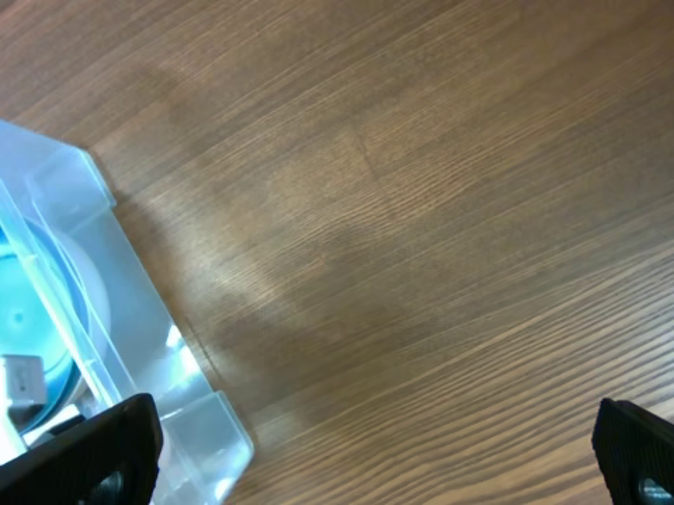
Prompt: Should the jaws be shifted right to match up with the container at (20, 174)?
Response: no

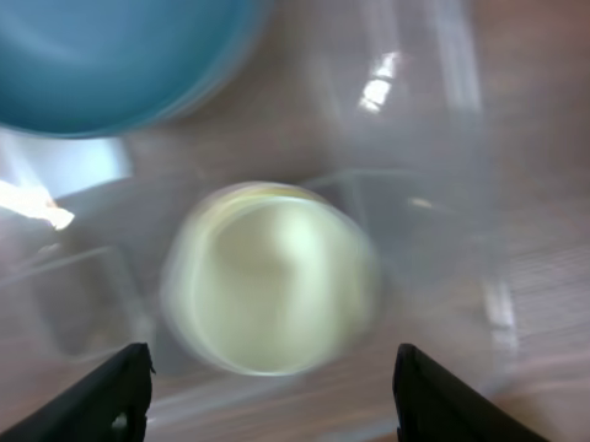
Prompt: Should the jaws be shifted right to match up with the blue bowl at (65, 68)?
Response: no

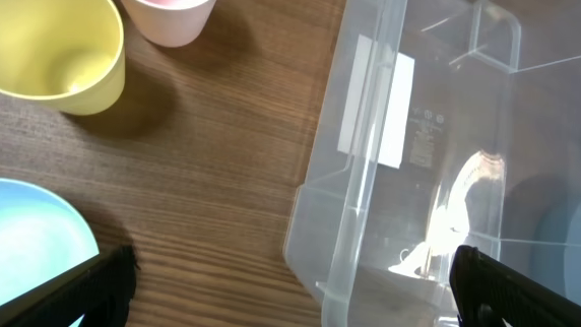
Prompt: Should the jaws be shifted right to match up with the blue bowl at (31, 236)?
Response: no

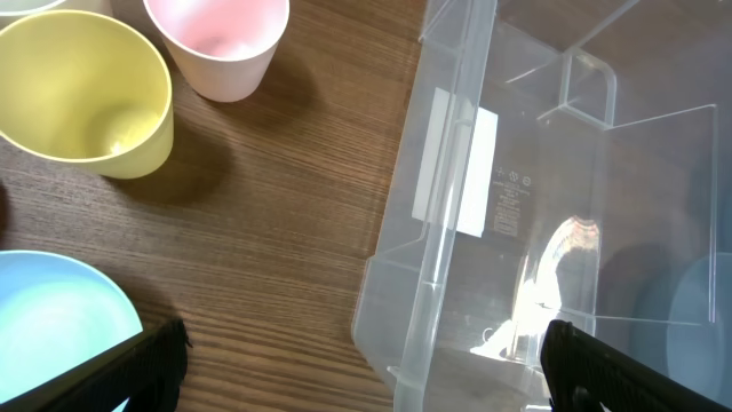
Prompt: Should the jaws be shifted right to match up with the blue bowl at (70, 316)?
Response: no

